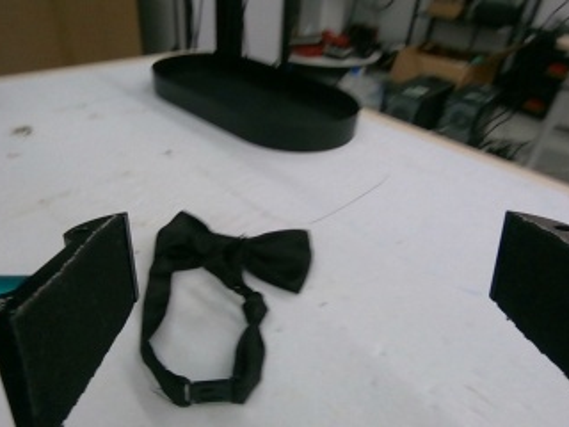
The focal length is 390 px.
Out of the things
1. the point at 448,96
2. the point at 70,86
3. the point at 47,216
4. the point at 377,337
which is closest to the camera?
the point at 377,337

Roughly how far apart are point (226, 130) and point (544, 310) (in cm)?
36.6

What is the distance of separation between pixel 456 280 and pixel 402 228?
0.191 feet

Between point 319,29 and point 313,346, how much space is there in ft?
10.46

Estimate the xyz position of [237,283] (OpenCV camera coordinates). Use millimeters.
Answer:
(-28, 42, 229)

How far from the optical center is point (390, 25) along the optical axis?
10.547ft

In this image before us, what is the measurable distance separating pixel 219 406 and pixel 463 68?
256.1cm

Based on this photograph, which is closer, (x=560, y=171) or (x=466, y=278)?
(x=466, y=278)

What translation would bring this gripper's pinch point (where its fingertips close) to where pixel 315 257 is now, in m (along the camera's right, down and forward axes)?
(0.016, 0.023, 0.152)

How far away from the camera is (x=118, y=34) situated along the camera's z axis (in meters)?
1.80

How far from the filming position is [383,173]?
1.219 feet

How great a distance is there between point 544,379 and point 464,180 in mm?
210

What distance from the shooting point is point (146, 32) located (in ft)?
7.41

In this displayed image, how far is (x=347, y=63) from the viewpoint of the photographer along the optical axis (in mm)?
2805

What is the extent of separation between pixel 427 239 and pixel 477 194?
97 mm

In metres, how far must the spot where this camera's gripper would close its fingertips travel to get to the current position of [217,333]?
0.12

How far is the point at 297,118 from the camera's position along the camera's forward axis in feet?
1.52

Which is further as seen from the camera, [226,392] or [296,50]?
[296,50]

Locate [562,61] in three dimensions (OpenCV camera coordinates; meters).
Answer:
(1.592, -0.872, 2.247)

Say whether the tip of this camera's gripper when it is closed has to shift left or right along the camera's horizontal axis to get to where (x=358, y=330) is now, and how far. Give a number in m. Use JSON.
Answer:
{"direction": "right", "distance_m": 0.036}

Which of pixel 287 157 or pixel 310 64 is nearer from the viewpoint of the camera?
pixel 287 157

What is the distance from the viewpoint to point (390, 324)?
0.22 metres

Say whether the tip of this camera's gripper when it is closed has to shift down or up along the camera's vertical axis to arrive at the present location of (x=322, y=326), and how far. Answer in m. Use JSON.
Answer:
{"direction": "down", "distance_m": 0.057}

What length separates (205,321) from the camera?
8.35 inches

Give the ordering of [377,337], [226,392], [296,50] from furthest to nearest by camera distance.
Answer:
[296,50]
[377,337]
[226,392]

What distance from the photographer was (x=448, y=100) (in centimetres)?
166.1

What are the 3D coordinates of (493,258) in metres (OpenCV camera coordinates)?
(0.149, 0.032, 0.279)
